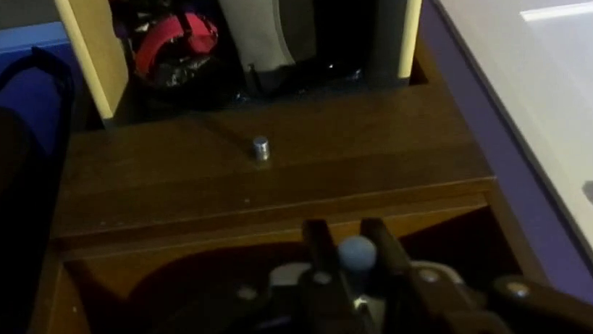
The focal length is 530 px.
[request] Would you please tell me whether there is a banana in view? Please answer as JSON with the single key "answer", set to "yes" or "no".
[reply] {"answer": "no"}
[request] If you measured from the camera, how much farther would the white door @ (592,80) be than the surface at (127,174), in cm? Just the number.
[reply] 73.6
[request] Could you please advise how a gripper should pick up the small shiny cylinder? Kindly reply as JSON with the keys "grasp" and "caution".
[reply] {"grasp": "Close the fingers gently on opposite sides of the cylinder and lift straight up", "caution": "Avoid nudging it, as it could tip over and roll away"}
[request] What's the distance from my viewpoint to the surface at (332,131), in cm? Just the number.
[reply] 47.9
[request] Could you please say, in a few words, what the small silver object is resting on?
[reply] A brown wooden surface
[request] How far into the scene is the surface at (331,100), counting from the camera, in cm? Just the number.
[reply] 50.7
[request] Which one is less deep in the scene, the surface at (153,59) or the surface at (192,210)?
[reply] surface at (192,210)
